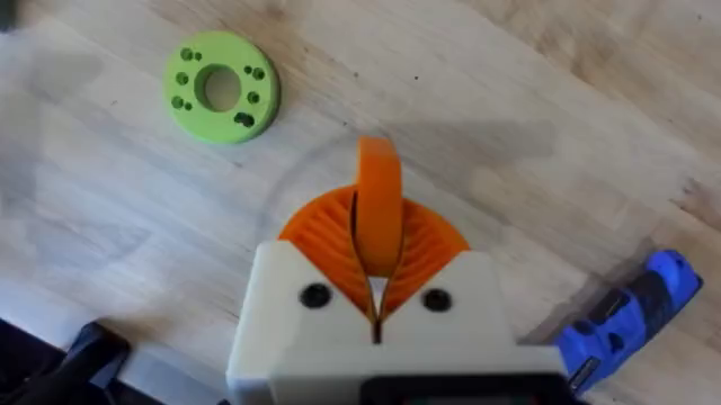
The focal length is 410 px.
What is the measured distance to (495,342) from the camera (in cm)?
12.2

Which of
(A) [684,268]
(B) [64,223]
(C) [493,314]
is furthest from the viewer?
(B) [64,223]

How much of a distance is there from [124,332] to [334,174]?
0.243 metres

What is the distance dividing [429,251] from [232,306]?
0.874 ft

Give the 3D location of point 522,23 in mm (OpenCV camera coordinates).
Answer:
(127, -141, 335)

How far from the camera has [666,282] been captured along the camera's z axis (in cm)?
33.2

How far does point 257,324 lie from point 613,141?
338 millimetres

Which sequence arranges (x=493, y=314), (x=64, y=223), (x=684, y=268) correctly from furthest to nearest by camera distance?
(x=64, y=223) → (x=684, y=268) → (x=493, y=314)

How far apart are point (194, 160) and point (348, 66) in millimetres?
153

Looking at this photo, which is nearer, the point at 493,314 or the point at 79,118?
the point at 493,314

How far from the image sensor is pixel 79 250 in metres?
0.366

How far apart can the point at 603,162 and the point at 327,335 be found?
31.6cm

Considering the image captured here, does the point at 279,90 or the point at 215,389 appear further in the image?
the point at 215,389

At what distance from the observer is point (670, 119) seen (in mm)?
345

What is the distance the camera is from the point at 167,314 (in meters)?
0.375

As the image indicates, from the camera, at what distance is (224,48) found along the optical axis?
320 mm

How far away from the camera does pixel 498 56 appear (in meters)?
0.339

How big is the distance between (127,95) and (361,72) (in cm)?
19.6

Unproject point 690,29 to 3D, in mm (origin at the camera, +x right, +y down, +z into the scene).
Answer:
(264, -136, 335)

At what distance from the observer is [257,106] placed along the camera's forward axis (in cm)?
32.6

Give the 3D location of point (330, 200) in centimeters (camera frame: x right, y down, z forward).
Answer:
(-1.5, 0.2, 18.4)

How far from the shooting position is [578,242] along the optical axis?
36.1cm

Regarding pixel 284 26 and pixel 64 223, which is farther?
pixel 64 223
